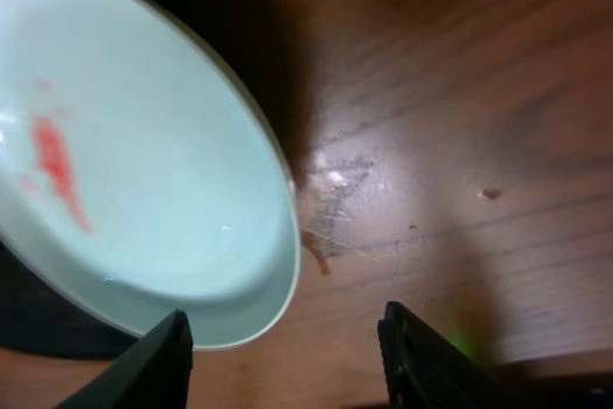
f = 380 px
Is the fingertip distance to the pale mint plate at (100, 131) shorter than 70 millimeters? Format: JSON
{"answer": false}
